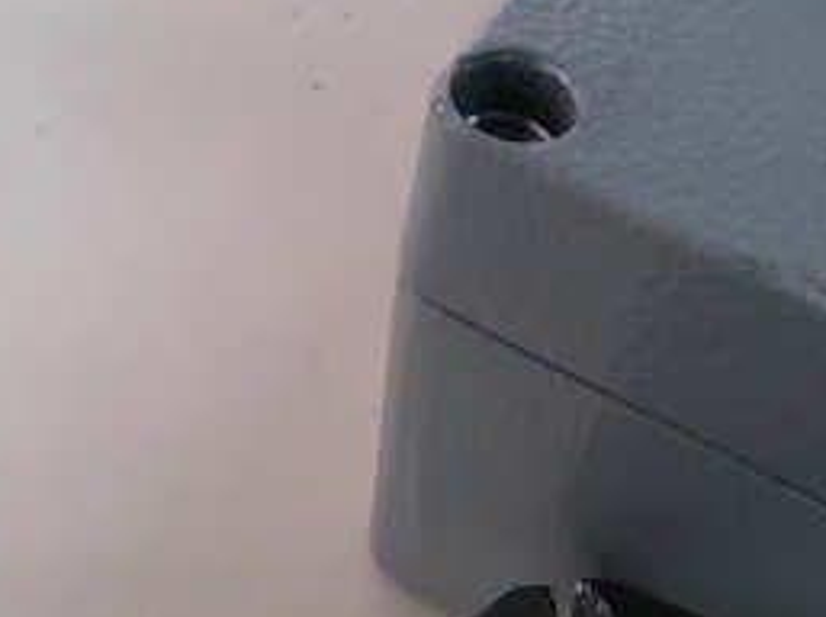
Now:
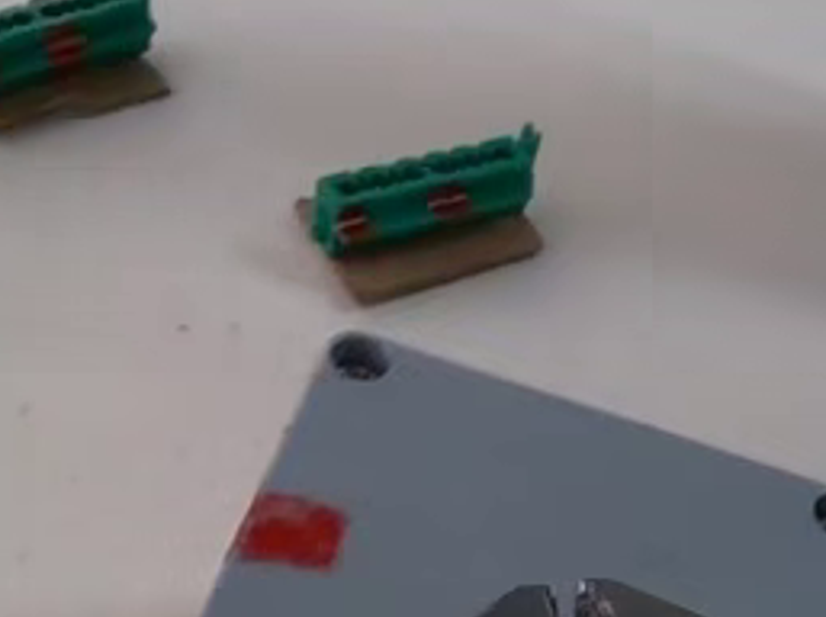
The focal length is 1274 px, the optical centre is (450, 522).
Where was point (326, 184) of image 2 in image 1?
out of view
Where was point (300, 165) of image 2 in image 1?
out of view
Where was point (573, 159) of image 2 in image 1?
out of view
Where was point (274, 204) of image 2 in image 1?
out of view
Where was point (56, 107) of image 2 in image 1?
out of view
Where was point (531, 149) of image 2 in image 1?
out of view
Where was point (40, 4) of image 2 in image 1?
out of view
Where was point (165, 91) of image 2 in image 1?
out of view
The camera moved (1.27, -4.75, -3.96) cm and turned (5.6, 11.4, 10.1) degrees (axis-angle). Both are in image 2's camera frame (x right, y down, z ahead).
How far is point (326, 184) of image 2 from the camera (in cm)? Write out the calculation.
Match in image 1: out of view, so can't triangulate
Estimated depth ≈ 23.7 cm
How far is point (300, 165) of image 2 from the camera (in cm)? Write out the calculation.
Match in image 1: out of view, so can't triangulate
Estimated depth ≈ 26.3 cm
